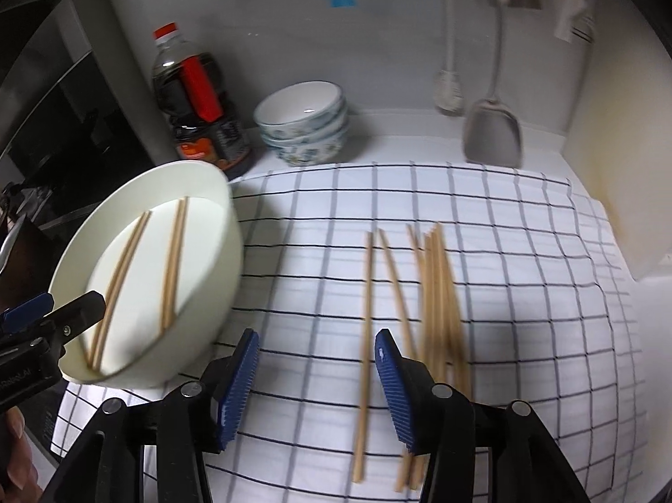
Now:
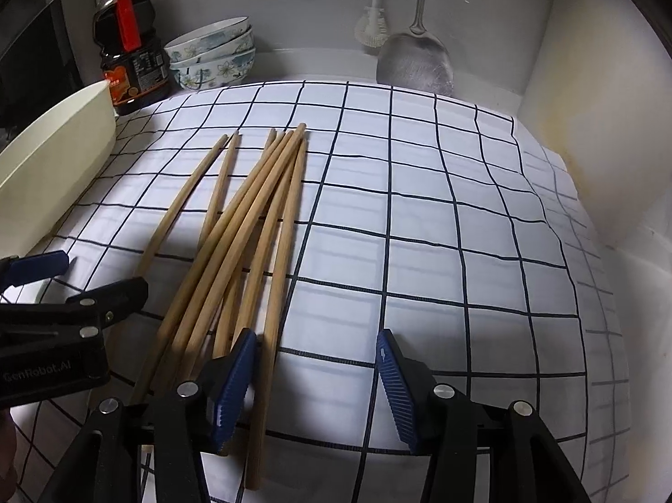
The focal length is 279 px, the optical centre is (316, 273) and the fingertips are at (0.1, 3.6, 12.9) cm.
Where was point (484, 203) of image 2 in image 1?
[560, 279]
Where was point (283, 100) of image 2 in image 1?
[402, 187]
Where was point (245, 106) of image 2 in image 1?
[369, 194]
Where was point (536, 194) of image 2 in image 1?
[589, 256]
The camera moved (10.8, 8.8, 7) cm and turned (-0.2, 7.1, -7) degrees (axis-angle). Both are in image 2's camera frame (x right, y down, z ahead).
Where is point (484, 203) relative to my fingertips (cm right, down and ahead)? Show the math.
Match in image 1: (560, 279)
Lens distortion: too large to triangulate
Depth ≈ 17.6 cm
Right of the camera ≈ 12.5 cm
Down from the camera ≈ -5.2 cm
Offset = (right, down, depth) − fingertips = (12.5, -5.2, 17.6) − (0.1, 3.6, 12.9) = (12.4, -8.8, 4.7) cm
If I closed now, would that point be between the fingertips? no
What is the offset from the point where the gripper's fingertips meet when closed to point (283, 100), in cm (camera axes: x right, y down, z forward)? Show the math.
Match in image 1: (402, 187)
Lens distortion: too large to triangulate
Depth ≈ 24.6 cm
Right of the camera ≈ -3.4 cm
Down from the camera ≈ -17.9 cm
Offset = (right, down, depth) − fingertips = (-3.4, -17.9, 24.6) − (0.1, 3.6, 12.9) = (-3.5, -21.5, 11.7) cm
If I closed now, would that point be between the fingertips? no
